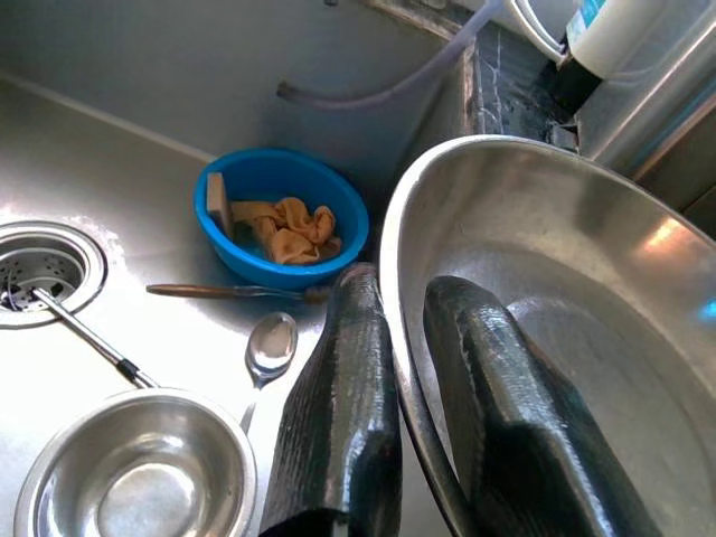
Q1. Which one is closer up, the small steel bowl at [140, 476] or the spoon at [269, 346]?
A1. small steel bowl

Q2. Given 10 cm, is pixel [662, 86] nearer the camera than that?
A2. nope

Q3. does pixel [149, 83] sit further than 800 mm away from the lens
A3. nope

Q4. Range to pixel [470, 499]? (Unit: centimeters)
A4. 6.5

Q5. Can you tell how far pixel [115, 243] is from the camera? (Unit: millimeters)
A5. 404

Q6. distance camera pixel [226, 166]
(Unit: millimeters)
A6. 434

